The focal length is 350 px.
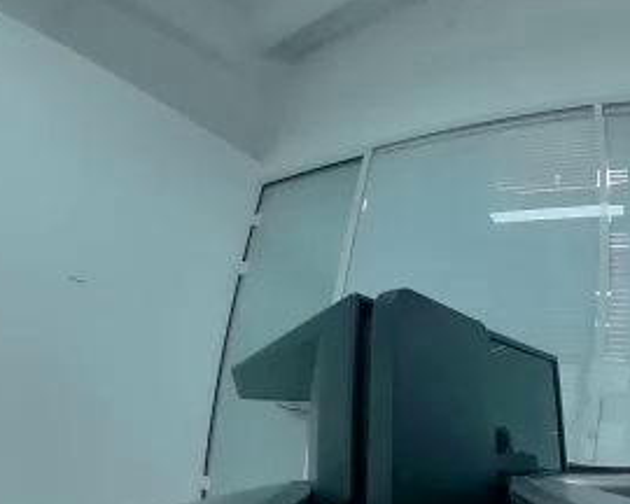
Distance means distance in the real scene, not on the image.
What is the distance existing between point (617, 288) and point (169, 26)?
295.9cm

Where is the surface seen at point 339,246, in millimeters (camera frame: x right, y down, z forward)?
(119, -30, 1774)

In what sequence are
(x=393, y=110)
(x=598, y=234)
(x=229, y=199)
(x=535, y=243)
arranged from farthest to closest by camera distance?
(x=229, y=199)
(x=393, y=110)
(x=535, y=243)
(x=598, y=234)

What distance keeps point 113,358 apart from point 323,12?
2466mm

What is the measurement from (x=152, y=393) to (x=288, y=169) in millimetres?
1583

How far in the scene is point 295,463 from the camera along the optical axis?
1.493m

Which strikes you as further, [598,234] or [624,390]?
[598,234]

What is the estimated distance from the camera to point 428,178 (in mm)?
1520

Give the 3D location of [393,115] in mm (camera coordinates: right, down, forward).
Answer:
(389, -740, 1830)

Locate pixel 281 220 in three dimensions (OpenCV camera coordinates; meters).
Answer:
(-0.209, -0.194, 2.234)

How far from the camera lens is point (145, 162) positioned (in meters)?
2.106

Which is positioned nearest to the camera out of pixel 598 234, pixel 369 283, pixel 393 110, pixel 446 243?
pixel 598 234

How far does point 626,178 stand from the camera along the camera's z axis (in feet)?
2.910

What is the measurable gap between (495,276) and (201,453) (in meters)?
2.057

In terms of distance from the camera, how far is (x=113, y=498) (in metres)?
1.657

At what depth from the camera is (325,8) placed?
2222 mm

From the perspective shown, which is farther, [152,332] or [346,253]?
[152,332]

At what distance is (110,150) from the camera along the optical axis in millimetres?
1968

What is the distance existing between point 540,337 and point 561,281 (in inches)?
7.97

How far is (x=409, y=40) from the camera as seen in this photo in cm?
201.3

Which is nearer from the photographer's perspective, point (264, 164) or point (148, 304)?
point (148, 304)

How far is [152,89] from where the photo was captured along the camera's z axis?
2242mm

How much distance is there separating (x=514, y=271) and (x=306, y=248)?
1.139 meters
